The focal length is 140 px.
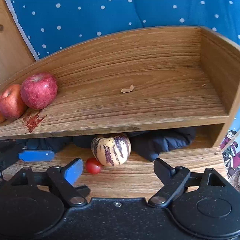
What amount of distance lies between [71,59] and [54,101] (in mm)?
76

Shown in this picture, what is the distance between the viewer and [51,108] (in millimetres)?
205

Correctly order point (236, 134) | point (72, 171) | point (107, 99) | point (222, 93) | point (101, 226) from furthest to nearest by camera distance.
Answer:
1. point (236, 134)
2. point (107, 99)
3. point (222, 93)
4. point (72, 171)
5. point (101, 226)

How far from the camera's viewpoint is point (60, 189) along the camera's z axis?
6.0 centimetres

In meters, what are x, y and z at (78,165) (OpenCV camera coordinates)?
(-0.036, 0.039, 0.112)

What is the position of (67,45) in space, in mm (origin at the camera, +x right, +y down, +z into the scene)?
(-83, -120, 186)

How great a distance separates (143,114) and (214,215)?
12.3 centimetres

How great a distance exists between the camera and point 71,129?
0.164 m

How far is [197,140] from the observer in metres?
0.178

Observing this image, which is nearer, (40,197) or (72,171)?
(40,197)

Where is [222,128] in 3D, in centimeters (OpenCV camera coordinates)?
(12.3, 0.8, 13.2)

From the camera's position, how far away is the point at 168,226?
3.8 centimetres

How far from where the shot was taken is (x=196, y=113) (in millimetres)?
132

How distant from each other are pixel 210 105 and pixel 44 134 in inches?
8.67

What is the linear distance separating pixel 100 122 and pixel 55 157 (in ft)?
0.428

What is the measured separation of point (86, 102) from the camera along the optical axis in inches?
7.39

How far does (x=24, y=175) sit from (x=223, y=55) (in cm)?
20.5

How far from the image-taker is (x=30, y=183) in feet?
0.207

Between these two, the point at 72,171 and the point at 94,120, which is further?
the point at 94,120

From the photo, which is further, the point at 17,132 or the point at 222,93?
the point at 17,132

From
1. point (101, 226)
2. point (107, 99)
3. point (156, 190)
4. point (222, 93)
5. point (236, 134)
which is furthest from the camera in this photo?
point (236, 134)

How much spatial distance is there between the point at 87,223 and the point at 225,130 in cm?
17.4

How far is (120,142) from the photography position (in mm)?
162
